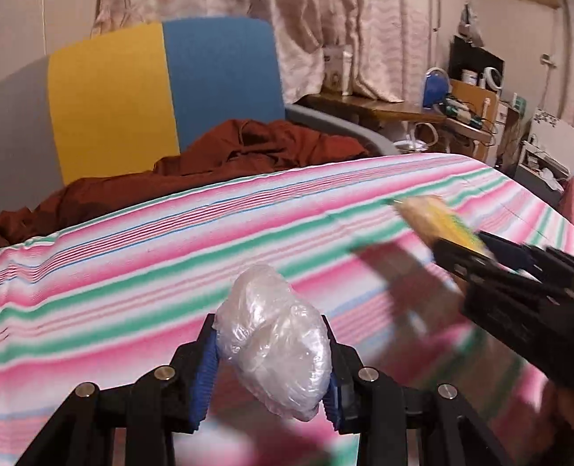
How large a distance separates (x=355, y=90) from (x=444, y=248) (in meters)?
1.128

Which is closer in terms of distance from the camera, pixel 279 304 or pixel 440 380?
pixel 279 304

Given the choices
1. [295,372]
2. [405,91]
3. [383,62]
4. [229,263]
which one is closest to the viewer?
[295,372]

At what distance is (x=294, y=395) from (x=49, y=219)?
0.362 meters

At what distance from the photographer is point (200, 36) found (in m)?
0.663

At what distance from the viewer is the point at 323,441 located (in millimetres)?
107

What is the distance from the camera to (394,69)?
3.807 feet

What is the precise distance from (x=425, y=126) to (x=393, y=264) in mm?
1075

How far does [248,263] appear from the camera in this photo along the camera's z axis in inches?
8.63

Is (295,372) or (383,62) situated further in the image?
(383,62)

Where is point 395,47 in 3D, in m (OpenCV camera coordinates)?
(0.583, -0.965, 1.086)

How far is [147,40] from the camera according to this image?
587mm

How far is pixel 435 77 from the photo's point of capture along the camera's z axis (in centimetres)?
144.2

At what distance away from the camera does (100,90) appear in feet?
1.853

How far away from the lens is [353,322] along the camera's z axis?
6.91 inches

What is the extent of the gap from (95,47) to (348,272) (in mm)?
902

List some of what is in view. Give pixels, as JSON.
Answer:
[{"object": "clear plastic wad", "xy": [278, 348]}]

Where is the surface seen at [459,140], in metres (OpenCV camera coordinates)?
(1.245, -0.675, 1.589)
